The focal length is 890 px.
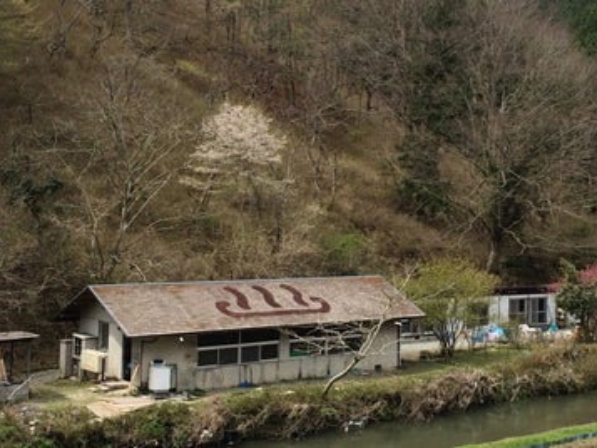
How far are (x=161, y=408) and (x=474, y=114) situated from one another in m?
26.6

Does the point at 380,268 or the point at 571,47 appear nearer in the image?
the point at 380,268

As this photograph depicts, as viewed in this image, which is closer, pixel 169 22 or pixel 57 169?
pixel 57 169

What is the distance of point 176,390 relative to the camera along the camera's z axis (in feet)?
70.0

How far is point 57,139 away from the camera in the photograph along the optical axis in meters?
34.8

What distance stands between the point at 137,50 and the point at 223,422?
95.3 ft

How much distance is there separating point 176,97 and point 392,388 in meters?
23.8

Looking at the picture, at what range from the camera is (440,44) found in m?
42.3

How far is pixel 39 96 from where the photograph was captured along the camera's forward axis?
37.8 m

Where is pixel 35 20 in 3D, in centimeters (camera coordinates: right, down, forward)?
(-1238, -963, 4315)

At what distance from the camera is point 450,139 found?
4143 centimetres

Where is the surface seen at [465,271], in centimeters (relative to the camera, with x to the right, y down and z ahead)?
(528, 150, 2765)

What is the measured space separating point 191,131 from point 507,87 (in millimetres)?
14875

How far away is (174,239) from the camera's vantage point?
3253 centimetres

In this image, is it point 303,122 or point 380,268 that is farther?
point 303,122

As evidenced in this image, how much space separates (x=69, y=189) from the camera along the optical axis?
32186 mm

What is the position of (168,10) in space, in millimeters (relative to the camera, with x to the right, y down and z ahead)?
(-7277, -11969, 50509)

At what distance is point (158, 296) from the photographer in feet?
74.1

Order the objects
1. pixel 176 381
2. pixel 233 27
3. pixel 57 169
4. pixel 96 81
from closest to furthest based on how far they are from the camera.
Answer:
pixel 176 381 < pixel 57 169 < pixel 96 81 < pixel 233 27

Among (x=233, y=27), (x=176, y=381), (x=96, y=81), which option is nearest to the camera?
(x=176, y=381)

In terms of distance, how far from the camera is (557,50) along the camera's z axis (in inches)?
1811

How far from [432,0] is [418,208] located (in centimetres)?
1058

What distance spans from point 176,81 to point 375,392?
26.2 meters
